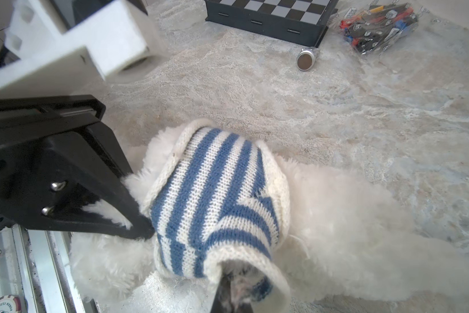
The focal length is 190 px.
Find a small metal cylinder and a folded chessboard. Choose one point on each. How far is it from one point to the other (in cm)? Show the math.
Small metal cylinder: pixel (306, 58), depth ≈ 31.6 cm
Folded chessboard: pixel (268, 9), depth ≈ 35.6 cm
Offset across the image ≈ 12.1 cm
Depth offset = 35.6 − 31.6 = 4.0 cm
Distance = √(offset across the image² + depth offset²) = √(12.1² + 4.0²) = 12.7 cm
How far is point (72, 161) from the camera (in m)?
0.105
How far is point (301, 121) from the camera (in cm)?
29.4
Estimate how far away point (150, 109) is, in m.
0.334
